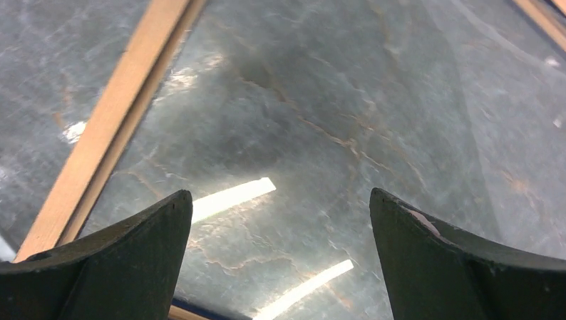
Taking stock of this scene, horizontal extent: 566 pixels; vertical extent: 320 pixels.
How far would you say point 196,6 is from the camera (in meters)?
0.17

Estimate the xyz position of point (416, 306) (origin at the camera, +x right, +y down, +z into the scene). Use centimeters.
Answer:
(4.2, 4.6, 9.7)

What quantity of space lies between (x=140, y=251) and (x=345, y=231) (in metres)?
0.16

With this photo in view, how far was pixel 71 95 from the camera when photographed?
17.5 centimetres

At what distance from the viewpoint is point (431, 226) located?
0.10m

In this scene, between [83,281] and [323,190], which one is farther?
[323,190]

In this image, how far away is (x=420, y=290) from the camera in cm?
9.4

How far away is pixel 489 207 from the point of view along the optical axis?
245 millimetres

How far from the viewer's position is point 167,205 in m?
0.12

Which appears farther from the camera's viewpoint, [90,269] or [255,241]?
[255,241]

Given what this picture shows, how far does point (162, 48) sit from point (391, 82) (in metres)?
0.14

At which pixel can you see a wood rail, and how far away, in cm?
(112, 122), 16.7 cm

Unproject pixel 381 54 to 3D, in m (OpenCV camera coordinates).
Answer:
(0.065, -0.069, 0.201)

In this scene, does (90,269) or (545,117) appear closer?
(90,269)

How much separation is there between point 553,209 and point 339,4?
0.812 feet

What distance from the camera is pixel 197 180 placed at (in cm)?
19.9

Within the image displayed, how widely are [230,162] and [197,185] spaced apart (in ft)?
0.09

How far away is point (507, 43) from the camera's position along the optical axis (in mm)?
214
